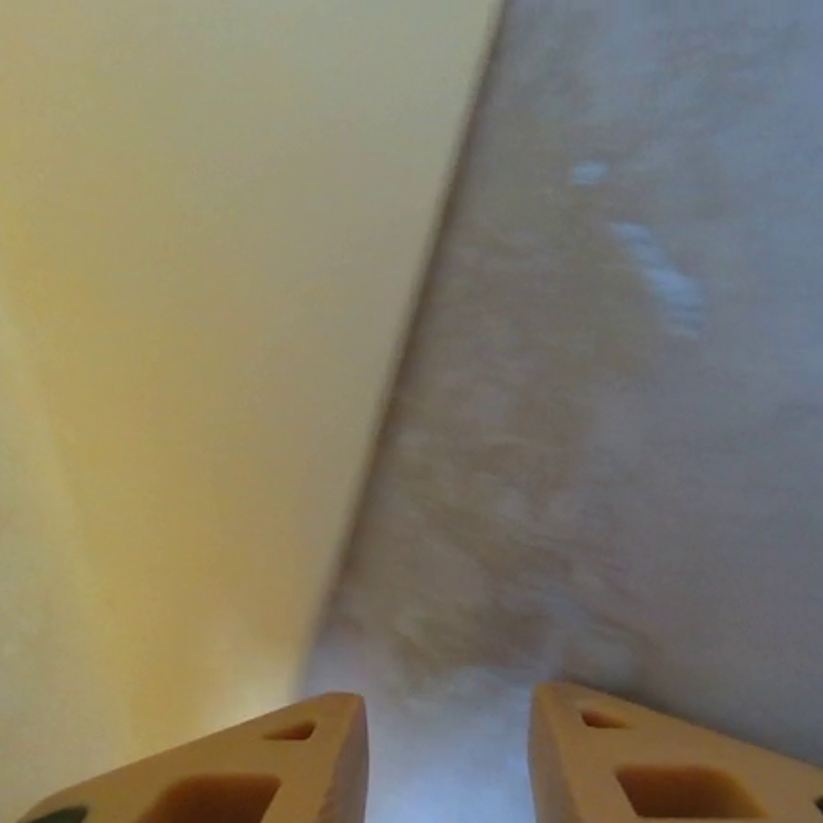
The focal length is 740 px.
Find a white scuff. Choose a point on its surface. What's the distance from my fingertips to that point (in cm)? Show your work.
Where the fingertips would meet: at (443, 718), depth ≈ 9.4 cm
White scuff: at (678, 294), depth ≈ 7.0 cm
Ahead = object depth - fingertip depth = 7.0 - 9.4 = -2.4 cm
Right of the fingertips ≈ 2.2 cm
Down from the fingertips ≈ -4.9 cm
Total distance = sqrt(ahead^2 + right^2 + down^2) = sqrt((-2.4)^2 + 2.2^2 + (-4.9)^2) = 5.9 cm
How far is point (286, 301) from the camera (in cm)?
9.8
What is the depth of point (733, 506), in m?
0.07
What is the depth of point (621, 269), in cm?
7.2
